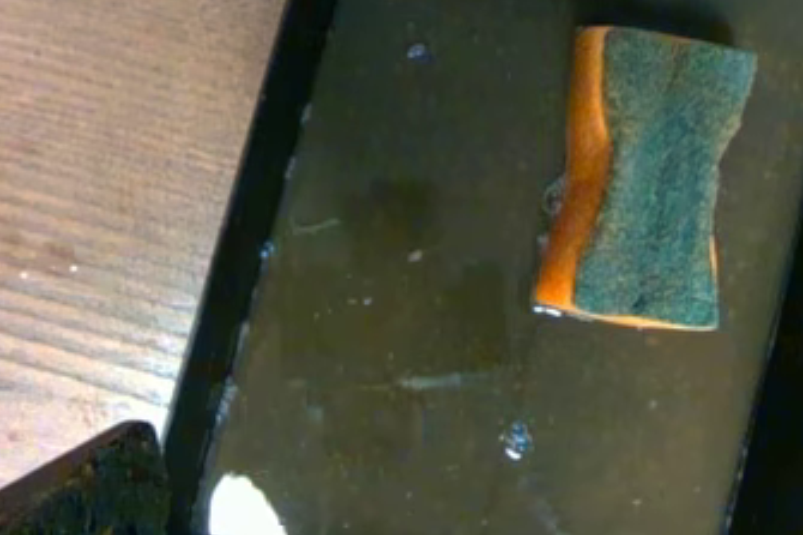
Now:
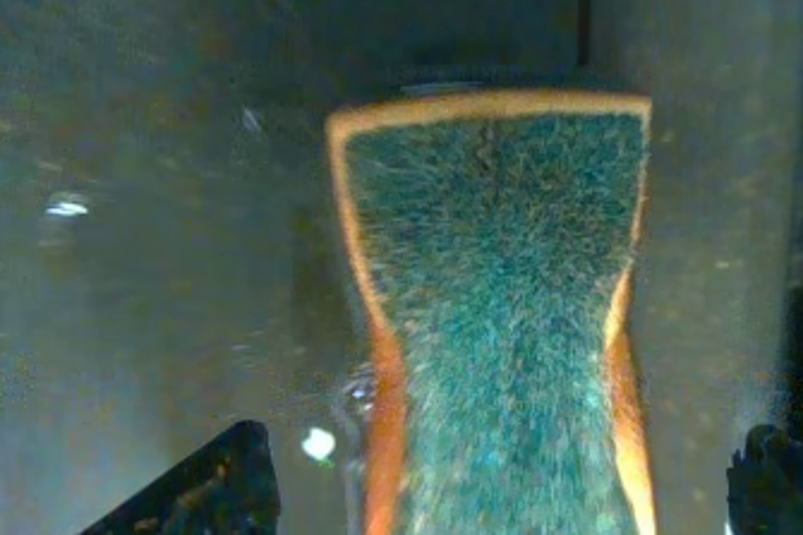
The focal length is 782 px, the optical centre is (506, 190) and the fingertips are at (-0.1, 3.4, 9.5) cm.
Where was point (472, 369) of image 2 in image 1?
[646, 167]
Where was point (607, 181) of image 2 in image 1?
[734, 81]
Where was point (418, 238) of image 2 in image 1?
[638, 86]
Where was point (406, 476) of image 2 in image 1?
[601, 214]
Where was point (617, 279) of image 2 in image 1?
[731, 132]
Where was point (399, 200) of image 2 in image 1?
[632, 64]
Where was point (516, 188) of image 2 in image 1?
[684, 79]
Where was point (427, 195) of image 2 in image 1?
[646, 67]
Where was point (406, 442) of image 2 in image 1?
[605, 195]
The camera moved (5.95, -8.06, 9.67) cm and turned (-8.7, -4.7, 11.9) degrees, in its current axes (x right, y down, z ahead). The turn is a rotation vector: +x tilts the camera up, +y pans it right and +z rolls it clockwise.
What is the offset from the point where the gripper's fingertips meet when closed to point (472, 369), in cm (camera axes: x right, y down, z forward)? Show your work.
Same point in image 1: (646, 167)
Lens distortion: small
Without the rotation = (646, 167) rotated by (8.7, 4.7, -11.9) degrees = (696, 9)
Disparity in y = 9 - 369 = -360 px
Pixels from centre = 9 - 190 = -181 px
Depth = (focal length * move down - pixels from centre * move ahead) / disparity = (782 * (-8.06) - (-181) * 9.67) / (-360) = (-6302.92 - (-1750.27)) / (-360) = -4552.65 / (-360) = 12.6 cm
Right of the camera = (x - centre x) * depth / focal length = (472 - 506) * 12.6 / 782 = -0.5 cm
Down from the camera = (y - centre y) * depth / focal length = (369 - 190) * 12.6 / 782 = 2.9 cm
Offset = (right, down, depth) - fingertips = (-0.5, 2.9, 12.6) - (-0.1, 3.4, 9.5) = (-0.4, -0.5, 3.1) cm
Would closing now pinch that exact spot? no
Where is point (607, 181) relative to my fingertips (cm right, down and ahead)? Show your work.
Same point in image 1: (734, 81)
Lens distortion: small
Without the rotation = (734, 81) rotated by (8.7, 4.7, -11.9) degrees = (773, -103)
Disparity in y = -103 - 181 = -284 px
Pixels from centre = -103 - 190 = -293 px
Depth = (focal length * move down - pixels from centre * move ahead) / disparity = (782 * (-8.06) - (-293) * 9.67) / (-284) = (-6302.92 - (-2833.31)) / (-284) = -3469.61 / (-284) = 12.2 cm
Right of the camera = (x - centre x) * depth / focal length = (607 - 506) * 12.2 / 782 = 1.6 cm
Down from the camera = (y - centre y) * depth / focal length = (181 - 190) * 12.2 / 782 = -0.1 cm
Offset = (right, down, depth) - fingertips = (1.6, -0.1, 12.2) - (-0.1, 3.4, 9.5) = (1.7, -3.5, 2.7) cm
Would closing now pinch that exact spot? no
